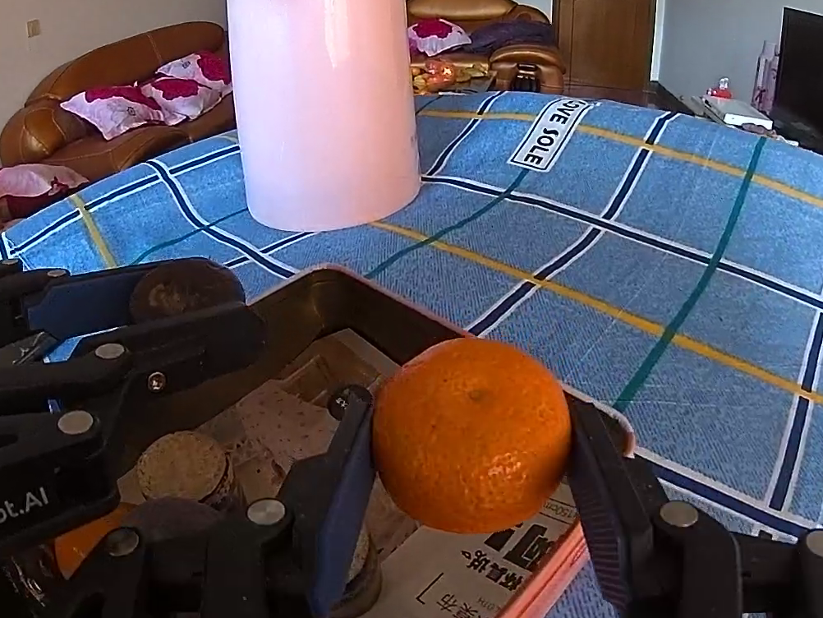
Question: If the image were rotated by four quarter turns, would the plaid cloth at [811, 343] sit on the left or right?
Answer: Right

Question: If someone blew on the plaid cloth at [811, 343] from the side facing away from the middle of the photo, which way would it drift in the image, left or right?
Answer: Left

